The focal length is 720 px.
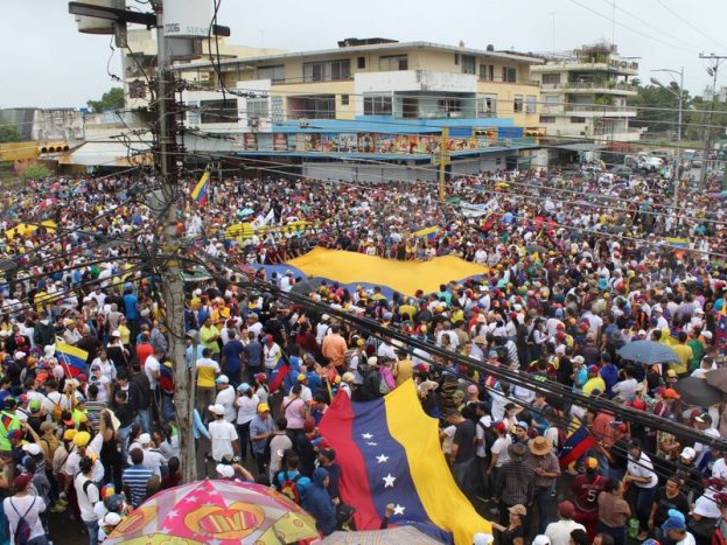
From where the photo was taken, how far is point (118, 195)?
93.5 feet

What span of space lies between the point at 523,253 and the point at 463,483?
10.2m

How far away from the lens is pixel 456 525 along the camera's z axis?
674cm

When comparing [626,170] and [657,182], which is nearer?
[657,182]

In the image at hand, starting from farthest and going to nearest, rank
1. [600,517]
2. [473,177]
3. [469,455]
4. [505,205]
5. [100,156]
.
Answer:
1. [100,156]
2. [473,177]
3. [505,205]
4. [469,455]
5. [600,517]

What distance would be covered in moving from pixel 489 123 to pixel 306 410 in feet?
114

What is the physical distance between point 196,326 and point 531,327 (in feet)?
19.0

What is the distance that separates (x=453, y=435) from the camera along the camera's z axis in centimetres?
808

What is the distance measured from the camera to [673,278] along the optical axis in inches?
574

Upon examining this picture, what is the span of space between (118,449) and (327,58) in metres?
35.7

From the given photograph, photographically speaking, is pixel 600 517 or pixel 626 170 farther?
pixel 626 170

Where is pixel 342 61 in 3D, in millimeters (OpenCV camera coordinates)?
(-1194, -12050, 40842)

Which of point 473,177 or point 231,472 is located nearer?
point 231,472

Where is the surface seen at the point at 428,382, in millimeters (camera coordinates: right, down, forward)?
(849, 1423, 9267)

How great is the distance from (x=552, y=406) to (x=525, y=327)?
3418 mm

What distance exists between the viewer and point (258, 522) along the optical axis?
16.9 feet

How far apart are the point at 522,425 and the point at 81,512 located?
4.68 metres

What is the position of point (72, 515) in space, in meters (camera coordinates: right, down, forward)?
(-3.31, 2.77, 8.23)

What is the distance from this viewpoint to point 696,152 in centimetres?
4768

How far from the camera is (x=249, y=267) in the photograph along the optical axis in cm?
1579

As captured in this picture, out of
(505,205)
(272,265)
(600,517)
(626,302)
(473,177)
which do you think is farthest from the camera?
(473,177)

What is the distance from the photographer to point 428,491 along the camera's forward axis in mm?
7161

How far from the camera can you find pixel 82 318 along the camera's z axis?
12.5m
